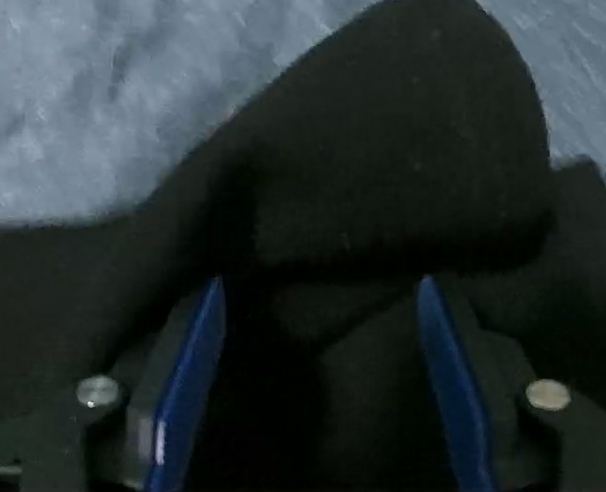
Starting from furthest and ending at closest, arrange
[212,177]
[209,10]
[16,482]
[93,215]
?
[209,10], [93,215], [212,177], [16,482]

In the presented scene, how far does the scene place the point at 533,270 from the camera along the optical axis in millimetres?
144

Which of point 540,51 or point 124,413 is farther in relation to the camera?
point 540,51

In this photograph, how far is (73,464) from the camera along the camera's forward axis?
0.224 ft

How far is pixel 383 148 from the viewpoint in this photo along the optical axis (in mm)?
131

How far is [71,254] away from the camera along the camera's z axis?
162 millimetres

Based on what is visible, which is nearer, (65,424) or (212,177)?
(65,424)

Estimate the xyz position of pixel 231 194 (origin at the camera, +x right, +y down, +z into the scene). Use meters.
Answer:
(-0.016, -0.012, 0.129)

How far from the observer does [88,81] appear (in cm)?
22.1

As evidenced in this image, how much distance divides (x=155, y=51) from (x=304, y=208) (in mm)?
134

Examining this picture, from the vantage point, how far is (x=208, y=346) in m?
0.102

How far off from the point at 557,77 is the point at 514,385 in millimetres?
163

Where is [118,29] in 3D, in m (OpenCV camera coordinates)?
(-0.084, -0.095, 0.235)

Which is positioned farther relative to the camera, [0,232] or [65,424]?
[0,232]

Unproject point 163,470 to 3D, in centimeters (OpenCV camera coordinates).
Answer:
(-1.9, 3.1, 7.2)

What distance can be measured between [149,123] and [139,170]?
2.2cm

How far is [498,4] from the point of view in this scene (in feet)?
0.740

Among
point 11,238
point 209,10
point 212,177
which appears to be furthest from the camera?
point 209,10

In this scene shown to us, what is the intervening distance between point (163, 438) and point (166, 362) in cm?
1.6

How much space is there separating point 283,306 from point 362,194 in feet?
0.107

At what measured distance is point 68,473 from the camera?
67mm

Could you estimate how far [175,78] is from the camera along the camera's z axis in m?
0.218
